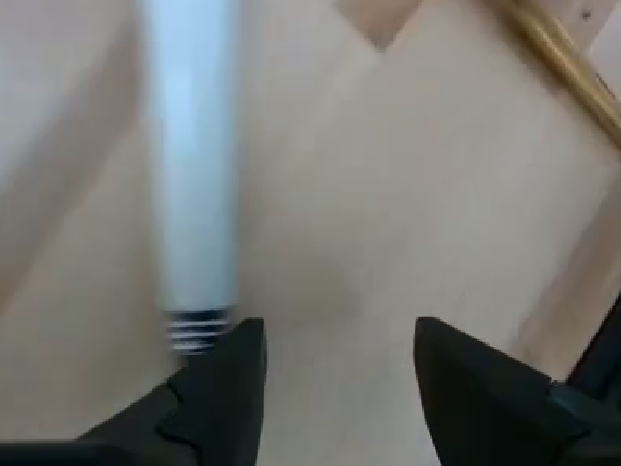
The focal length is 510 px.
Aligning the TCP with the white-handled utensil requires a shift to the left.
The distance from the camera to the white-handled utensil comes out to 0.099m.
